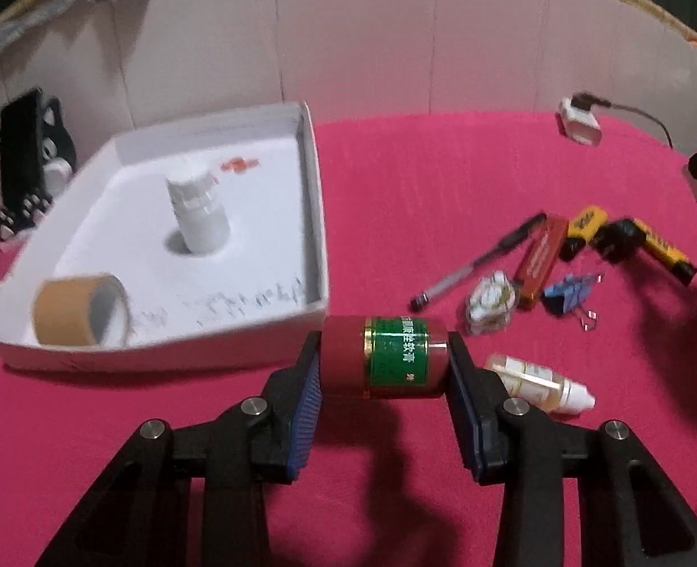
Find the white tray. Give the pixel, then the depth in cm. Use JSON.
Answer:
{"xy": [161, 347], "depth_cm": 14.6}

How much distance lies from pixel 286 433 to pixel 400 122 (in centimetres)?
41.3

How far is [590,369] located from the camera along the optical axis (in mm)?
159

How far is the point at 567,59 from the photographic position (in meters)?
0.39

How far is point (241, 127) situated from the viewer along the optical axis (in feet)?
1.19

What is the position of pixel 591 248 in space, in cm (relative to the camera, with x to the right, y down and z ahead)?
(19.0, -2.5, 22.5)

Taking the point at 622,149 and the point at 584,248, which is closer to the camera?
the point at 584,248

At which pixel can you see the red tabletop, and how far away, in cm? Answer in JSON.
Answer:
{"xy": [444, 172], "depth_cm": 31.0}

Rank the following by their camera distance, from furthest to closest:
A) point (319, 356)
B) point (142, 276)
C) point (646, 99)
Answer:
point (646, 99) → point (142, 276) → point (319, 356)

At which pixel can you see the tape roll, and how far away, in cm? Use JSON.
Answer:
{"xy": [83, 310], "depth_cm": 14.3}

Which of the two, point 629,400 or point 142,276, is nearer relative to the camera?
point 629,400

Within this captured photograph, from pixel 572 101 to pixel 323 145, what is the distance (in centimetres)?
39.0

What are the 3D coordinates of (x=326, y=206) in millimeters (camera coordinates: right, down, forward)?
(-18, -62, 278)

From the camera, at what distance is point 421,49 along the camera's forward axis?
36.3 centimetres

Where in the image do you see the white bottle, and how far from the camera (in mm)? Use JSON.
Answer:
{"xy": [198, 214], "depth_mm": 213}

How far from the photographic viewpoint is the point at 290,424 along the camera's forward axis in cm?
7.4

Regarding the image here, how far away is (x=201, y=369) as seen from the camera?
175 millimetres

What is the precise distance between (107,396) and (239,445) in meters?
0.15

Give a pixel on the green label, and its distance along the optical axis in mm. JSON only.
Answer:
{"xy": [385, 365], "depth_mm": 102}

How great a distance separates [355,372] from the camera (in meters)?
0.10

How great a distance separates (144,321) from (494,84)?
509 mm

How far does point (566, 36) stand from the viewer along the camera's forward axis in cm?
36.3
